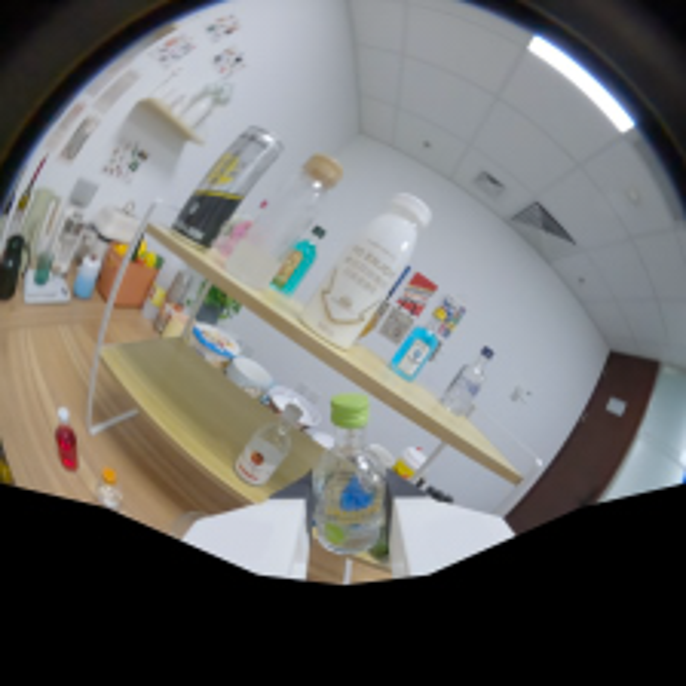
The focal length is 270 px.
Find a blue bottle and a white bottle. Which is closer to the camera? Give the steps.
Blue bottle: at (304, 252), depth: about 32.1 cm
White bottle: at (365, 274), depth: about 20.5 cm
Depths: 20.5 < 32.1
Answer: white bottle
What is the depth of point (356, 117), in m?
1.641
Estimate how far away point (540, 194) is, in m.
1.245
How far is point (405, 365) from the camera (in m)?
0.314
